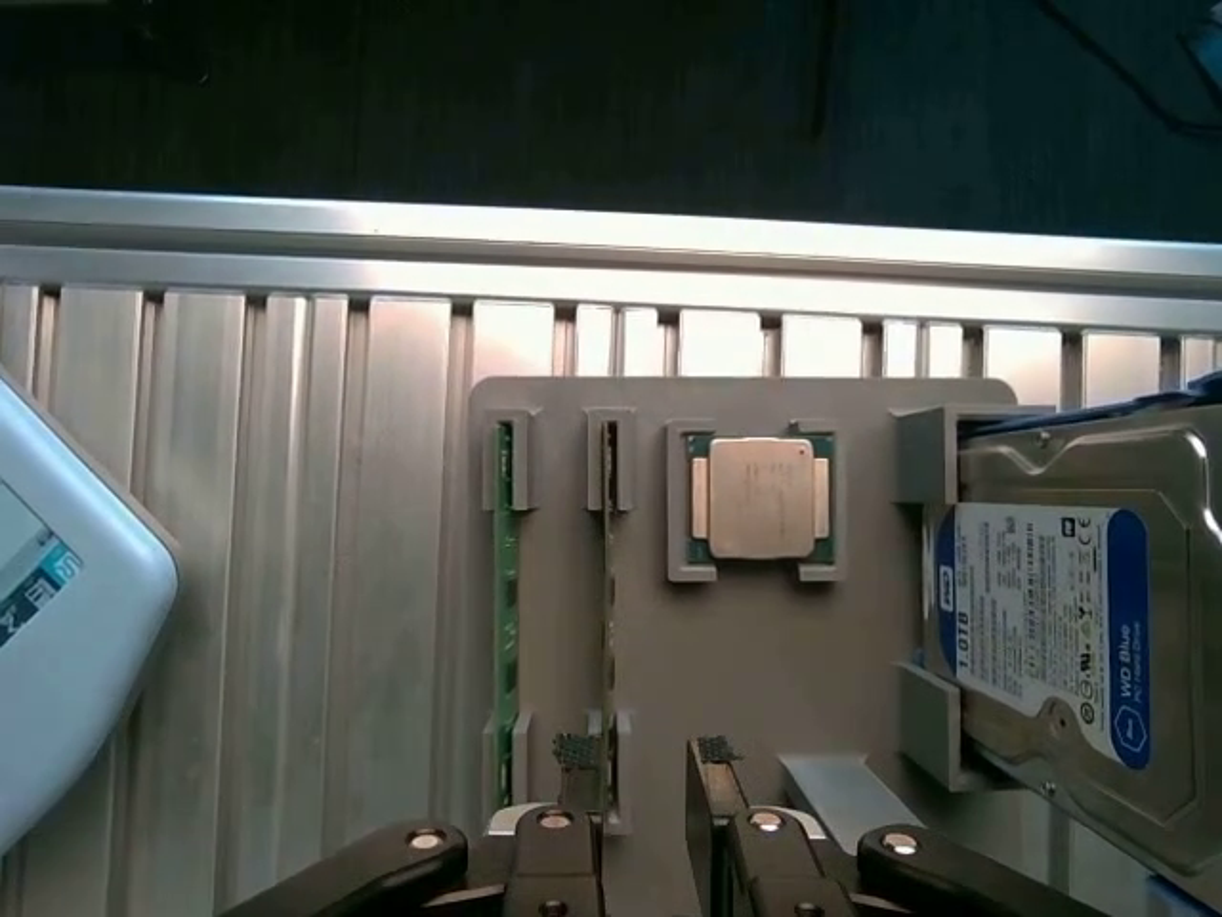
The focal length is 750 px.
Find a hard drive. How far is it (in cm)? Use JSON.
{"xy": [1075, 562], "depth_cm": 18.9}
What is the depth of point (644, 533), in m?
0.280
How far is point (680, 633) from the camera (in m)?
0.279
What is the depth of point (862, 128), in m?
1.162
